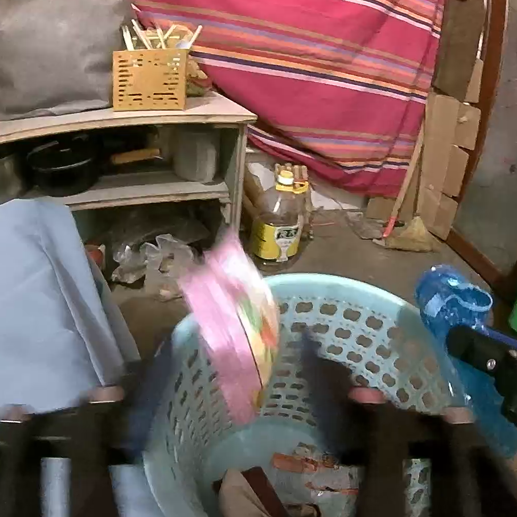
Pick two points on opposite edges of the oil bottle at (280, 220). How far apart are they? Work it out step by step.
Physical span: about 15.7 cm
Edges: (257, 216), (302, 225)
Apparent span = sqrt((302 - 257)^2 + (225 - 216)^2) = 46 px
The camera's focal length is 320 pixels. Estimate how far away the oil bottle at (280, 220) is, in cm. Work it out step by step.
Depth = focal length * physical span / apparent span = 320 * 15.7 / 46 = 109.2 cm
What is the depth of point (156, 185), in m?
0.74
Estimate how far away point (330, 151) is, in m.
1.15
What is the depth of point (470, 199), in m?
1.21
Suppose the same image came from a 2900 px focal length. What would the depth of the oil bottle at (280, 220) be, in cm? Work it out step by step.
Depth = focal length * physical span / apparent span = 2900 * 15.7 / 46 = 989.8 cm
